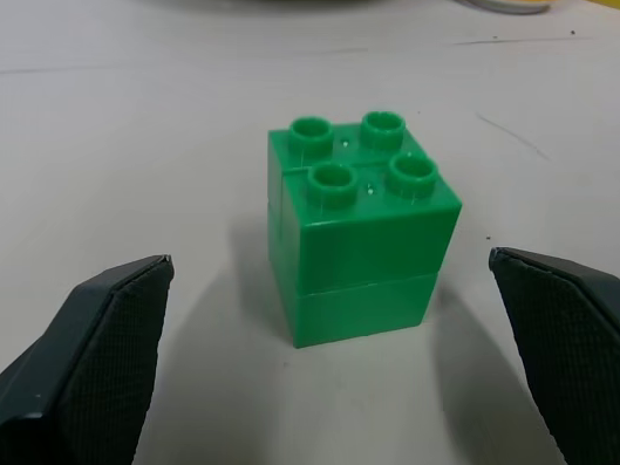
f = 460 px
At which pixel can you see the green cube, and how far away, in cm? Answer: (362, 226), 9 centimeters
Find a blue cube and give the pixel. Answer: I'd need a view that shows the blue cube, and this one doesn't.
